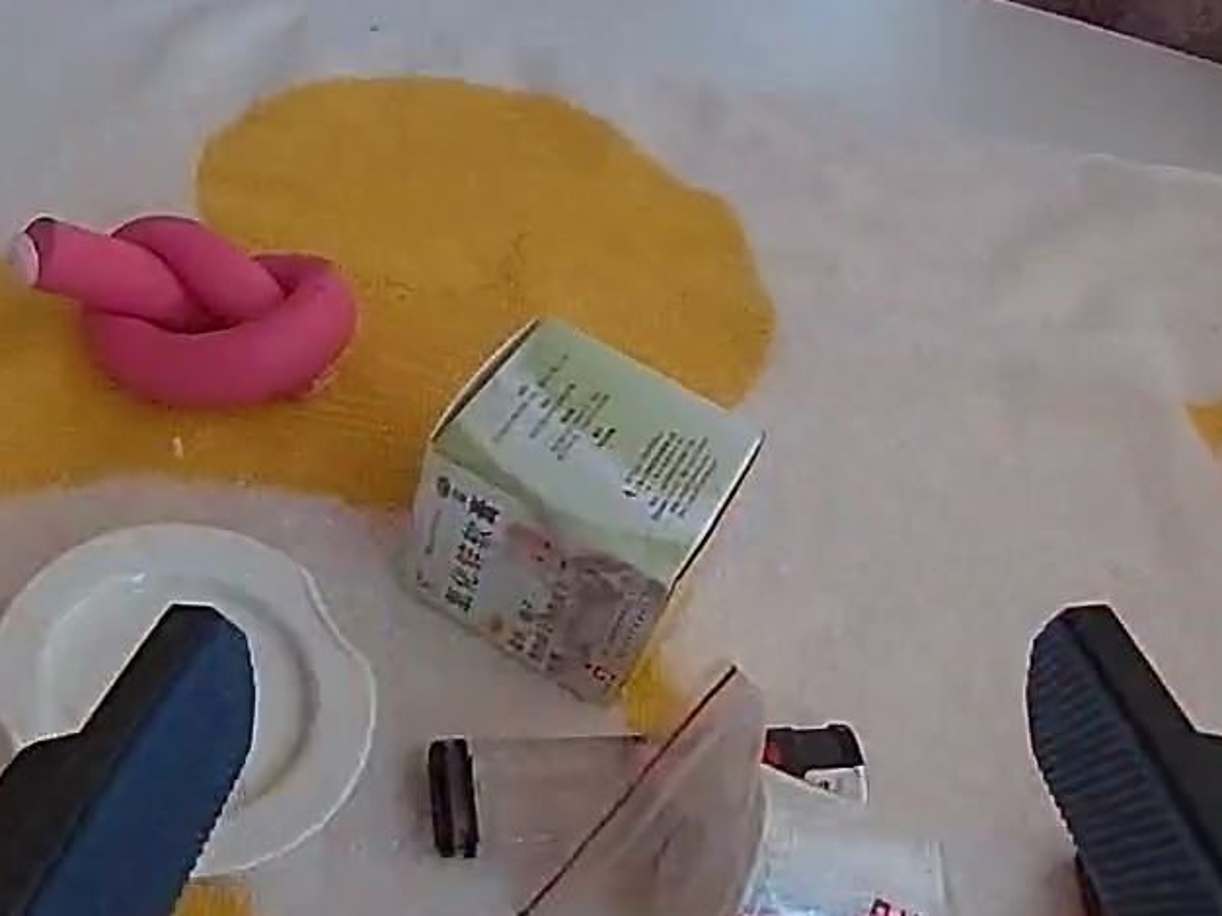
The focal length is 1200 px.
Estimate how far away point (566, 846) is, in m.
0.198
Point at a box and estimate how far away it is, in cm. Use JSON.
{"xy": [572, 494], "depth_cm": 20.4}
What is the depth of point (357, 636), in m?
0.220
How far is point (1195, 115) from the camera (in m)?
0.504
